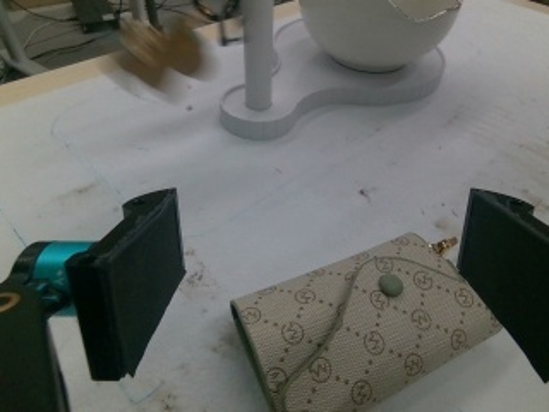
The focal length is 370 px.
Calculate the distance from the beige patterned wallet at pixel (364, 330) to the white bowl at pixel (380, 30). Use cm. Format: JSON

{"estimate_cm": 23.0}

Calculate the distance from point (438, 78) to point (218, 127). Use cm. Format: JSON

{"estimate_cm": 20.9}

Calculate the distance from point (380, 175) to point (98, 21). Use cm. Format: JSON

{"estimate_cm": 209.6}

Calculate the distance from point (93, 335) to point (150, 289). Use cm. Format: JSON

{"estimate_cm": 1.6}

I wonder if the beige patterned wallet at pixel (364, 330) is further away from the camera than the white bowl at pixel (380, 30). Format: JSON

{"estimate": false}

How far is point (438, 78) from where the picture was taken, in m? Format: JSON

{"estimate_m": 0.337}

